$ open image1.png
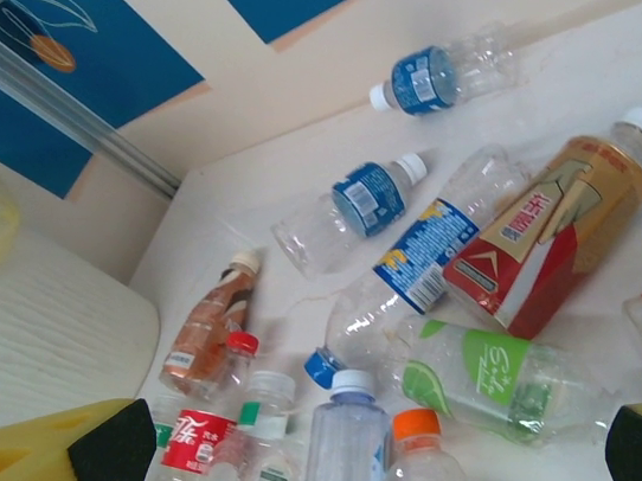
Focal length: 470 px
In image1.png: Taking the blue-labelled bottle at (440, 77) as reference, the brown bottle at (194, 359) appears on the left side in the photo.
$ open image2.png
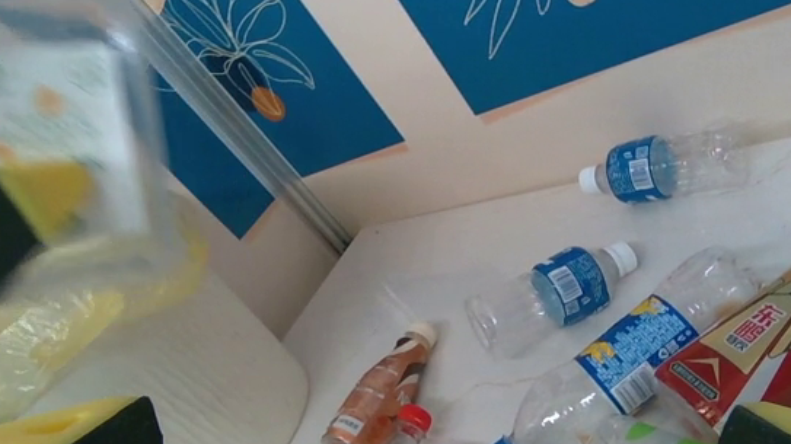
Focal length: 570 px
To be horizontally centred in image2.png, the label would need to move left.
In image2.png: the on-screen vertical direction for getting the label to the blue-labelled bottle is up
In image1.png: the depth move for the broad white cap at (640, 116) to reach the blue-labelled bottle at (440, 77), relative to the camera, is farther
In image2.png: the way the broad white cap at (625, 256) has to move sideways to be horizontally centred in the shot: left.
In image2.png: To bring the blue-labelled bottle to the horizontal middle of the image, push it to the left.
